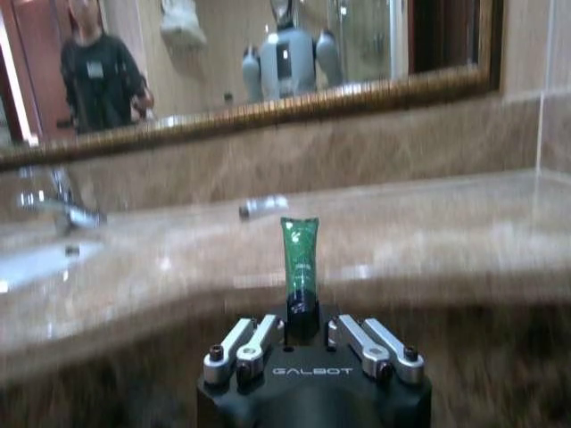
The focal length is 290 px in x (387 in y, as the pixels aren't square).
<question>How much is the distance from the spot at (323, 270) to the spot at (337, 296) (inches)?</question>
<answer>1.1</answer>
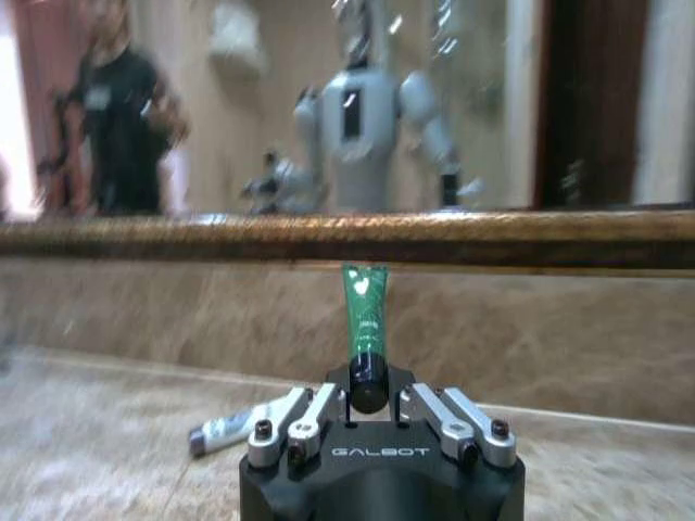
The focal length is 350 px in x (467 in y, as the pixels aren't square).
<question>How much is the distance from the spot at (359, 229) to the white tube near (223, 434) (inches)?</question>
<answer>8.8</answer>
